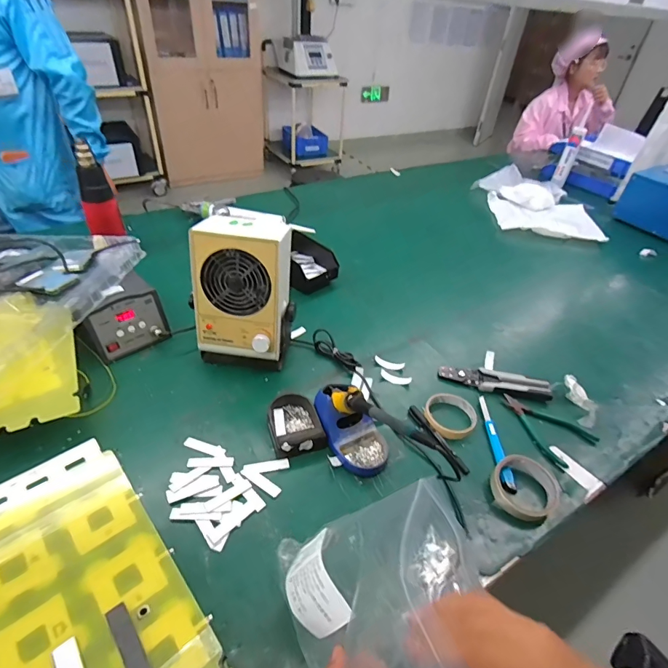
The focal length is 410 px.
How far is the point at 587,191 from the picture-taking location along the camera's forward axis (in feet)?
4.73

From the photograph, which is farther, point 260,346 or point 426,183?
point 426,183

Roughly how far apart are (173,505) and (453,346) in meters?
0.57

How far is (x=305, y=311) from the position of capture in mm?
858

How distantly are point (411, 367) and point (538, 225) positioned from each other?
0.77 meters

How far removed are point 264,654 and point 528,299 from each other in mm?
833

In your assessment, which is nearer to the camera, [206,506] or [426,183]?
[206,506]

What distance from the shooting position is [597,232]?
1192 mm

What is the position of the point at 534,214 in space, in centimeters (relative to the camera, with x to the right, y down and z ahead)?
(62.3, -37.2, 126.1)

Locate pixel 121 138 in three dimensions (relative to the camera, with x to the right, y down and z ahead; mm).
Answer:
(-1227, -1131, 2350)

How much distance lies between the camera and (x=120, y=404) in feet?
2.17

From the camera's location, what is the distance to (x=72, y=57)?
104.5cm

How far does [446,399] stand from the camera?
696mm

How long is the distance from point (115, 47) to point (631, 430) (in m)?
2.62

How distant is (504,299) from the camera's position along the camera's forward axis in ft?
3.08

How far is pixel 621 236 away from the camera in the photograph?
1.19 m

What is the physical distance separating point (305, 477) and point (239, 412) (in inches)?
6.20

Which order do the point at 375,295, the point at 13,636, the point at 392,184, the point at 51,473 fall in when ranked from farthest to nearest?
the point at 392,184 → the point at 375,295 → the point at 51,473 → the point at 13,636

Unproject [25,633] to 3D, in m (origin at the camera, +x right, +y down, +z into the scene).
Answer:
(-0.233, 0.227, 0.307)

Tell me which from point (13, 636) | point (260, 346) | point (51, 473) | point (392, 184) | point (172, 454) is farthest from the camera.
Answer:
point (392, 184)

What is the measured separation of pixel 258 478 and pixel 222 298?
0.924 feet

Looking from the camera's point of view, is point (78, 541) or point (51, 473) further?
point (51, 473)

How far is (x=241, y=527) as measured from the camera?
516 mm
